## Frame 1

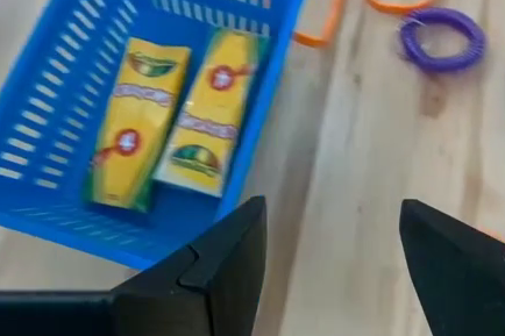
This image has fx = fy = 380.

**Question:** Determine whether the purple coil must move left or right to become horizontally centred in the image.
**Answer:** Left

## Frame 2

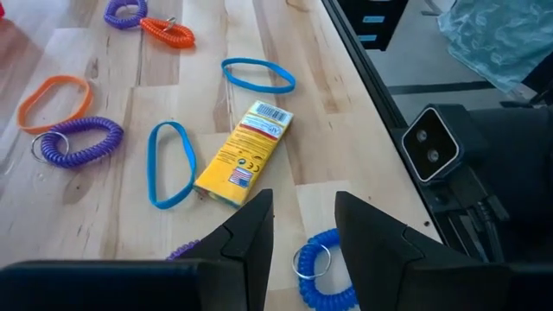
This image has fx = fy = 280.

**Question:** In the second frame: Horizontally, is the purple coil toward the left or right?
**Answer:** Left

